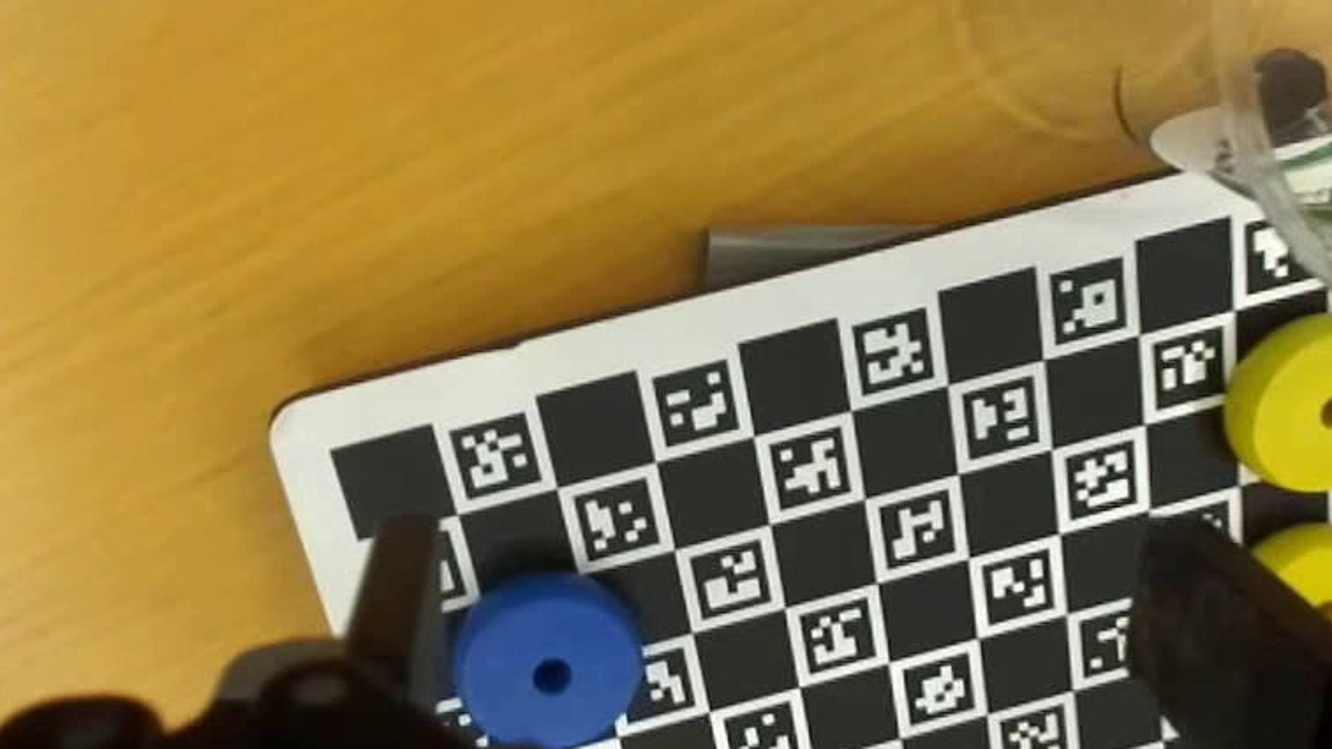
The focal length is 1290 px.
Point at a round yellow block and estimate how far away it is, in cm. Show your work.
Position in the image: (1322, 397)
Edges: (1320, 316), (1320, 490)
Apparent size = 490 - 316 = 174 px
True size ≈ 3.6 cm
Depth = focal length * true size / apparent size = 1290 * 3.6 / 174 = 26.7 cm
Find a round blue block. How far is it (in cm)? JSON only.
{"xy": [547, 667], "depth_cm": 26.3}
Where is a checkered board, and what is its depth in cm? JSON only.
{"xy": [851, 455], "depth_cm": 25.8}
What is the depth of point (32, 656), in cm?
27.1
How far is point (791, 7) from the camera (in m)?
0.25
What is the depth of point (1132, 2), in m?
0.25
